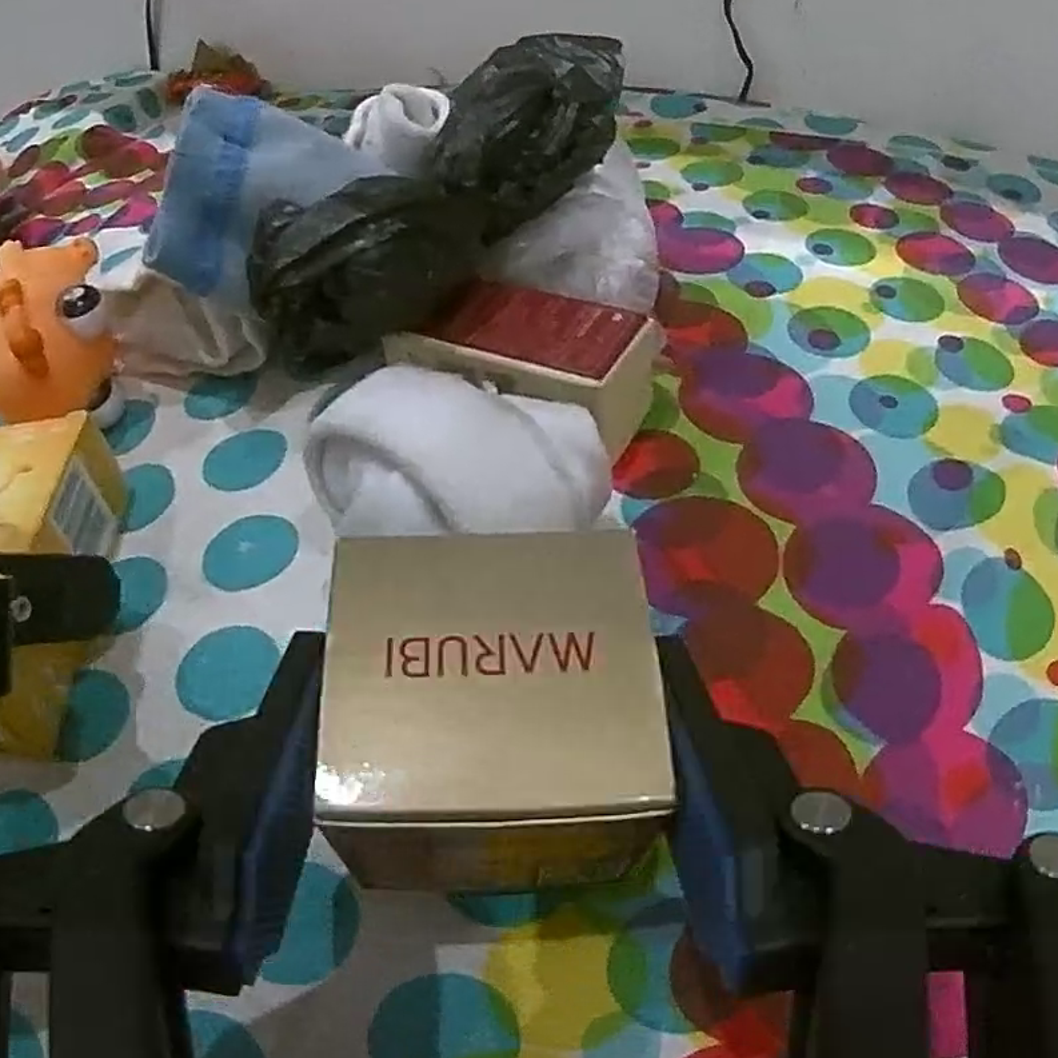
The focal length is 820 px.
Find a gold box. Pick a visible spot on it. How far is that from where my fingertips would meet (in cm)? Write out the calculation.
Where the fingertips would meet: at (490, 659), depth ≈ 12.9 cm
Gold box: at (495, 725), depth ≈ 9.6 cm
Ahead = object depth − fingertip depth = 9.6 − 12.9 = -3.3 cm
Right of the fingertips ≈ 0.0 cm
Down from the fingertips ≈ -0.1 cm
Total distance = √(ahead² + right² + down²) = √((-3.3)² + 0.0² + (-0.1)²) = 3.3 cm
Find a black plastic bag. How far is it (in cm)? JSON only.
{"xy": [362, 267], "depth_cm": 17.4}
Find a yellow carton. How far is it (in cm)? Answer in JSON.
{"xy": [35, 483], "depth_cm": 17.7}
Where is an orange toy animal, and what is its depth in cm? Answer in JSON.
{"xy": [43, 339], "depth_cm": 20.3}
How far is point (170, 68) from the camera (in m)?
0.496
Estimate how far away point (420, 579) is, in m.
0.111
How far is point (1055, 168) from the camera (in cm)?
28.0
